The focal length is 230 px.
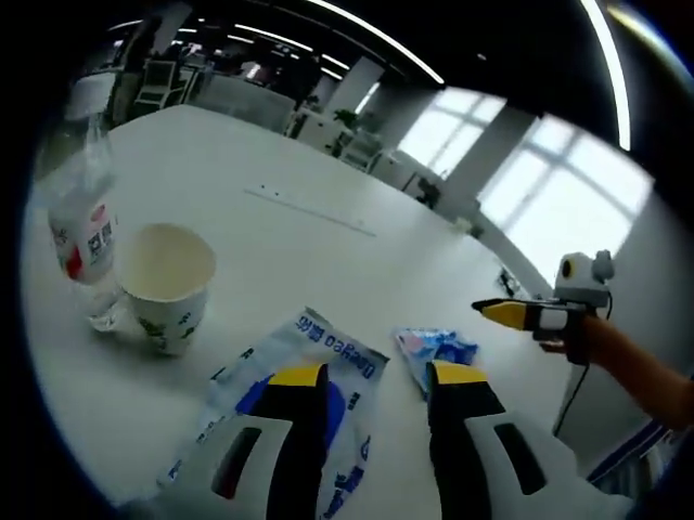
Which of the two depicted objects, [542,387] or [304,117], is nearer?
[542,387]

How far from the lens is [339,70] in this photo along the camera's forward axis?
3.71m

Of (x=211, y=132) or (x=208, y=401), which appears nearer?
(x=208, y=401)

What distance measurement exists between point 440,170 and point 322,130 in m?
1.75

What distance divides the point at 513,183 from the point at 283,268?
9.054ft

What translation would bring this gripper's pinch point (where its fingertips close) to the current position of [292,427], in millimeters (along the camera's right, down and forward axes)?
(-21, -1, -68)

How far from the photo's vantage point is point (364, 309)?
298mm

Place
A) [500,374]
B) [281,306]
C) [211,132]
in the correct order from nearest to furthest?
[281,306] → [500,374] → [211,132]

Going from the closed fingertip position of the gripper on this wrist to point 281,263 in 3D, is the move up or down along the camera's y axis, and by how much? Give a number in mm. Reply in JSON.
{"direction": "up", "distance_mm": 55}

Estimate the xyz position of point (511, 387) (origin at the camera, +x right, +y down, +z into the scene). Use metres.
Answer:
(0.287, 0.242, 0.353)

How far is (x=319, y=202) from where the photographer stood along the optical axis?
46.7cm

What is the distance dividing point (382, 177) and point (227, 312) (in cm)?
323.5

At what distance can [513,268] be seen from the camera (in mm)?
2034

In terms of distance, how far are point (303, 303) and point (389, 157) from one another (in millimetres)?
3186

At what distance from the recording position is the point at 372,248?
0.45 m

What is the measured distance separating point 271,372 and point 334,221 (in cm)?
32.9

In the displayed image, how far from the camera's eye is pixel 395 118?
4000 mm

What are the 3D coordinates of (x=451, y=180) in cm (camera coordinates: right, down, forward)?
(111.9, -118.3, 283.4)

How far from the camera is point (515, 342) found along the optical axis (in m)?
0.54

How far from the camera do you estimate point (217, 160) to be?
35.4cm

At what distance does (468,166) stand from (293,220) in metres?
2.98

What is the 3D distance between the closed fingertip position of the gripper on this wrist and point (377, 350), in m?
0.14

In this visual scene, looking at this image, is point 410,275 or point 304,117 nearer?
point 410,275

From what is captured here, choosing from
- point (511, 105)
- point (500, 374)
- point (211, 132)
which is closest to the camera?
point (500, 374)

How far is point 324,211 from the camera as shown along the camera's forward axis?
448 millimetres

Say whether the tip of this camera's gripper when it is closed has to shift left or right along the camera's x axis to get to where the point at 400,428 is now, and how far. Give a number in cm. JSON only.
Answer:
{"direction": "right", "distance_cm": 3.4}

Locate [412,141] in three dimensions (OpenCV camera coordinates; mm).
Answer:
(759, -2207, 3555)
